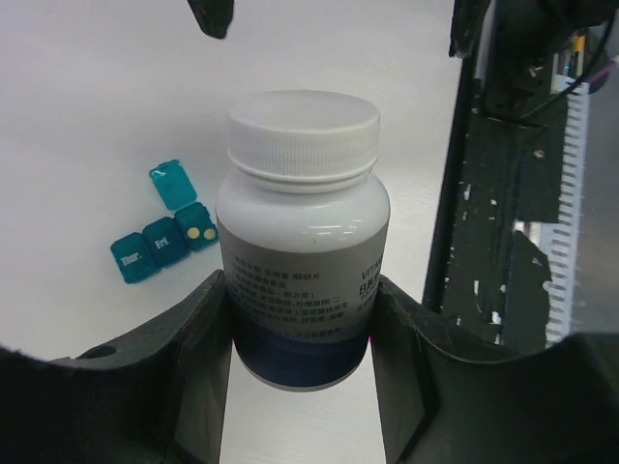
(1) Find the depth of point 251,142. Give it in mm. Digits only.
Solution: 85
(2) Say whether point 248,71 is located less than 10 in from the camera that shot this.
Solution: no
